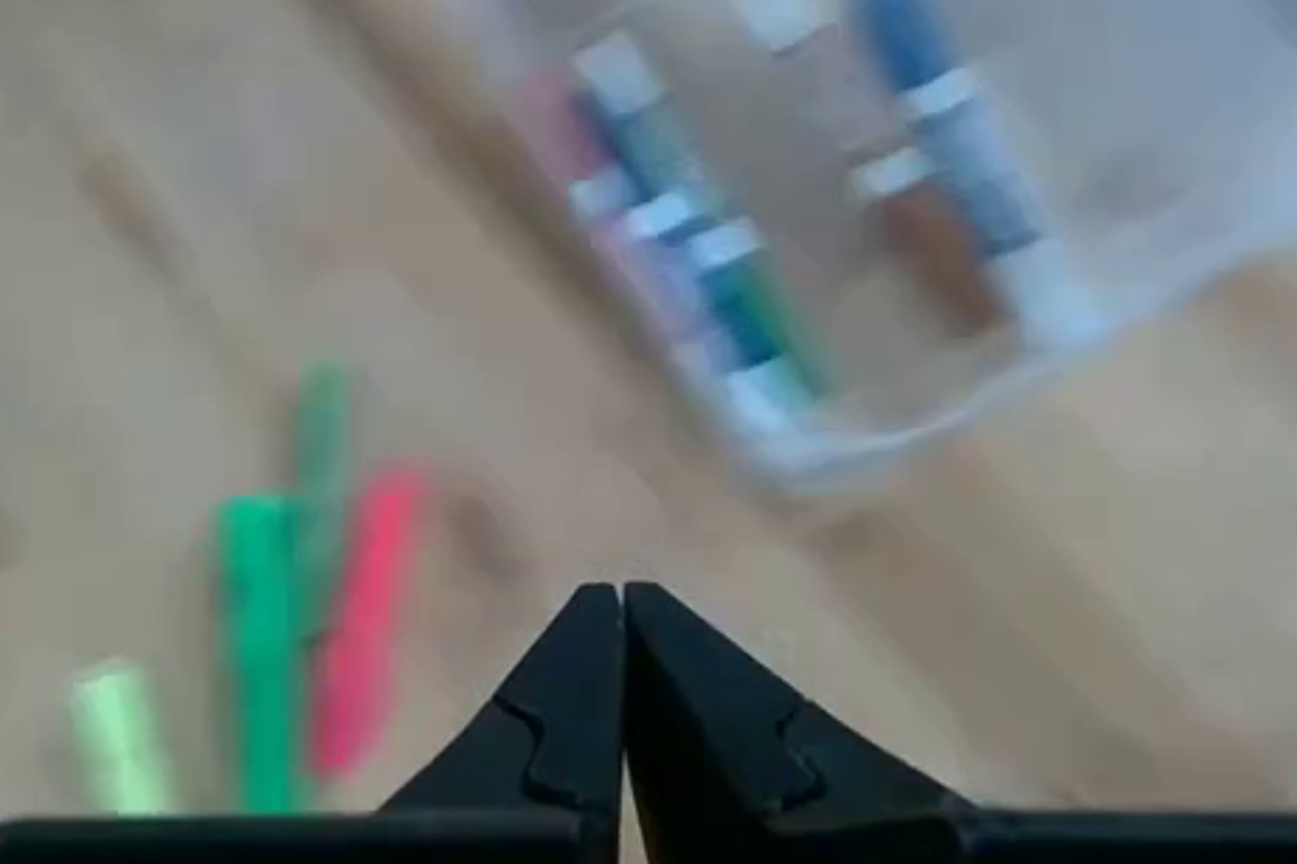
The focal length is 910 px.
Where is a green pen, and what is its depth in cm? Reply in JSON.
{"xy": [263, 645], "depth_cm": 25.1}
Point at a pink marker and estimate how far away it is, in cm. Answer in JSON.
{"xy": [358, 645], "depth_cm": 25.7}
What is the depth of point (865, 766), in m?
0.063
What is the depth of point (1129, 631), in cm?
23.2
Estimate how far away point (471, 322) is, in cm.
28.3
